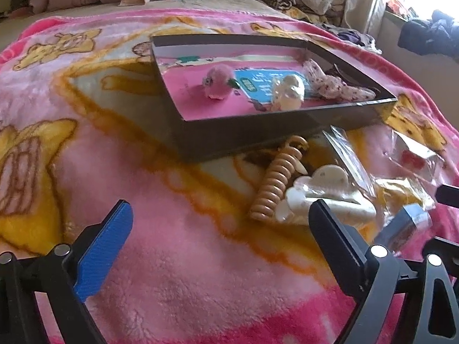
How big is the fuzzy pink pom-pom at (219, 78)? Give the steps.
True span ~ 3.7 cm
Edges: (219, 64), (219, 99)
Span in pixels = 99 - 64 = 35 px
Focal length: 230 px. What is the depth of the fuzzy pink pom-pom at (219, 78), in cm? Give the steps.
Depth = focal length * true span / span in pixels = 230 * 3.7 / 35 = 24.3 cm
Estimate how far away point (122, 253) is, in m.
0.121
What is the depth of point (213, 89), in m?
0.233
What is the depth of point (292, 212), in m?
0.136
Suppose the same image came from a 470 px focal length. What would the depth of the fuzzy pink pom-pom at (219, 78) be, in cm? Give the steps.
Depth = focal length * true span / span in pixels = 470 * 3.7 / 35 = 49.7 cm
